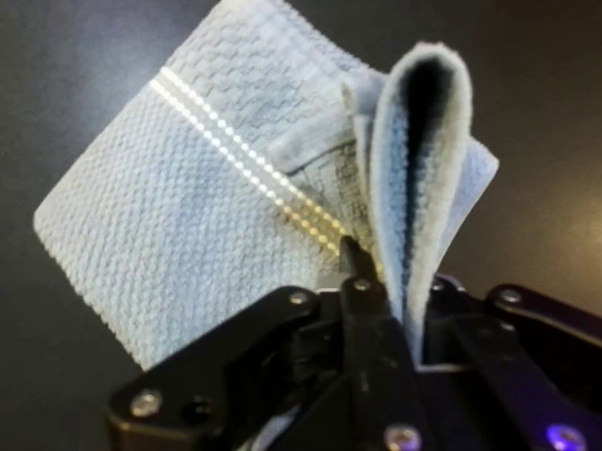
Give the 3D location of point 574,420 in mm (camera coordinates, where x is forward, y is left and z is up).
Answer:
(73, -43, -30)

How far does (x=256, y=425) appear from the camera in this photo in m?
0.11

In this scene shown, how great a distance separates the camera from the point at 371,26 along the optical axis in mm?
307

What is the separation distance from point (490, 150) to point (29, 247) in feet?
0.97

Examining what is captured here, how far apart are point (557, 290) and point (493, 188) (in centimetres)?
8.4

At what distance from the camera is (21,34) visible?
261 millimetres

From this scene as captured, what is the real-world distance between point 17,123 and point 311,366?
0.23m

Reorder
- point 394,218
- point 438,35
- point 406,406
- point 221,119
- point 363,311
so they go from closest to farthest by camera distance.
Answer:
point 406,406 < point 363,311 < point 394,218 < point 221,119 < point 438,35

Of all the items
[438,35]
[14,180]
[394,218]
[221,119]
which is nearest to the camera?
[394,218]

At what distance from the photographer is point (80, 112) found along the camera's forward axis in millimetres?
263

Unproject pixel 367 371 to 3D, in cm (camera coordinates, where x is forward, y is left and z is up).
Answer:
(8.7, -1.2, -2.8)

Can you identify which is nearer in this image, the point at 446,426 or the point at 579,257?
the point at 446,426

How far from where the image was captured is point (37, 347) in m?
0.25

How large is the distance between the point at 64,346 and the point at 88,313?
0.072 ft

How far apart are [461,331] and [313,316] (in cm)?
3.8

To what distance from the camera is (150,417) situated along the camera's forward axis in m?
0.08

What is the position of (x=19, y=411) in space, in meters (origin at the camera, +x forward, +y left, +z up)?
(0.248, 0.154, -0.102)

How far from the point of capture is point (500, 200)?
318 mm

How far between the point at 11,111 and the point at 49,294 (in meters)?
0.11

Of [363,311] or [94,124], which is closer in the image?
[363,311]

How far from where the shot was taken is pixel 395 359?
0.09m

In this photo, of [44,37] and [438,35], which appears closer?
[44,37]

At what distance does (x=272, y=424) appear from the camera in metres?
0.11
